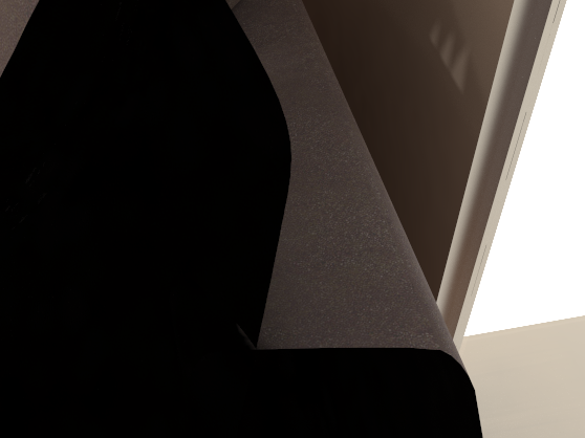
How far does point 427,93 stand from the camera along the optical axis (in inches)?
57.0

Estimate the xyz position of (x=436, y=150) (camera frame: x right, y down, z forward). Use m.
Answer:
(0.22, -0.11, 1.45)

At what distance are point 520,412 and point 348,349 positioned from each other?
27 centimetres

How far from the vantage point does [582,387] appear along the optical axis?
119 cm

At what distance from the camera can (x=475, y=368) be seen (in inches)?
60.6

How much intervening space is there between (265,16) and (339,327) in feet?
1.66

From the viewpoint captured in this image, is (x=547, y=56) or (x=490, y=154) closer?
(x=547, y=56)

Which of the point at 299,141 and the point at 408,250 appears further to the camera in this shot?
the point at 299,141

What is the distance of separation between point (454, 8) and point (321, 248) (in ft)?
1.66

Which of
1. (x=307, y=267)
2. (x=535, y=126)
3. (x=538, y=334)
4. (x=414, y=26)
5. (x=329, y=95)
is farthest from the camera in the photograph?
(x=414, y=26)

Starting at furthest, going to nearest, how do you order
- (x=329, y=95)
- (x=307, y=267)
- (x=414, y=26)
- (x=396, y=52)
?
(x=396, y=52) → (x=414, y=26) → (x=329, y=95) → (x=307, y=267)

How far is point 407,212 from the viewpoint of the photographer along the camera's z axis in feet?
5.35

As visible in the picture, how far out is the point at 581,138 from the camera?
3.61 feet

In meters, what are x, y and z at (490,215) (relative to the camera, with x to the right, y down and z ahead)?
(0.28, -0.01, 1.37)

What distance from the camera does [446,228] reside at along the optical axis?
146 cm

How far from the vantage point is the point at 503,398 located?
4.74ft

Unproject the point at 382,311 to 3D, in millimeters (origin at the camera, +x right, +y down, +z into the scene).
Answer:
(86, 89, 905)

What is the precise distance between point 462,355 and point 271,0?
698mm

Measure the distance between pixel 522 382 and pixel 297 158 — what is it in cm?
55

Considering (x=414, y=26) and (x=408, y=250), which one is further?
(x=414, y=26)

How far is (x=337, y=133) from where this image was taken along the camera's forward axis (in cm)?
108

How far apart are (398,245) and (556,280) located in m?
0.34

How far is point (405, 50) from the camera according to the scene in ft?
4.97
